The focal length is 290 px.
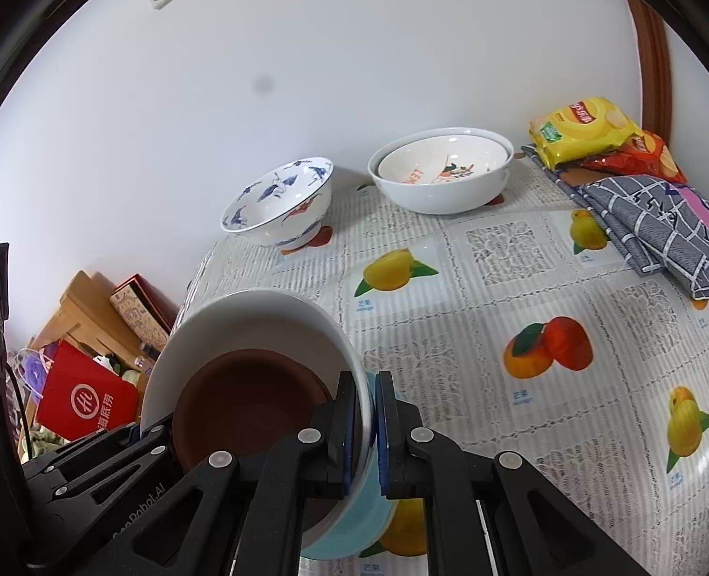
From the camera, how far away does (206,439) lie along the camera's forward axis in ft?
0.340

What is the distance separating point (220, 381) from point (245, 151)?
1.425ft

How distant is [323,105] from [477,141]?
0.787 feet

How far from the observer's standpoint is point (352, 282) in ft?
1.008

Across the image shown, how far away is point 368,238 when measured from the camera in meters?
0.361

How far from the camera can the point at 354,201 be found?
444mm

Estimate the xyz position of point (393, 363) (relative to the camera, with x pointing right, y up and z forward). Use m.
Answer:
(0.033, -0.064, 0.236)

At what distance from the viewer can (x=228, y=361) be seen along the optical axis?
12.1cm

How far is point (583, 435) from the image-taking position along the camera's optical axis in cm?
13.6

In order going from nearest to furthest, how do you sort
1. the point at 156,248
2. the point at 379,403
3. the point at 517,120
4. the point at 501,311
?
the point at 379,403, the point at 501,311, the point at 517,120, the point at 156,248

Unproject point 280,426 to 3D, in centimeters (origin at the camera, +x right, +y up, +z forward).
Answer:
(-3.4, -6.2, 11.6)

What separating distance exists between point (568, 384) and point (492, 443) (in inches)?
3.01

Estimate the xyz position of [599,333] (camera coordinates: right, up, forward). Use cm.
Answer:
(21.1, -3.5, 17.8)

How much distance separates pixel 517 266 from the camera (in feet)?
0.840

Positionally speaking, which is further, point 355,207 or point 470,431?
point 355,207

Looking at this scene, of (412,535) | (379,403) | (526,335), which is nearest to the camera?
(379,403)

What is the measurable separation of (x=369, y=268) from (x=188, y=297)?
0.327 m

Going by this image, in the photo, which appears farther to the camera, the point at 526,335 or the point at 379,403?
the point at 526,335

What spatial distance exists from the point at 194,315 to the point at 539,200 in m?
0.393

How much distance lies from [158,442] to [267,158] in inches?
17.98

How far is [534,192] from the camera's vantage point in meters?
0.322

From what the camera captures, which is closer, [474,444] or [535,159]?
[474,444]

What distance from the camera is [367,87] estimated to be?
361mm
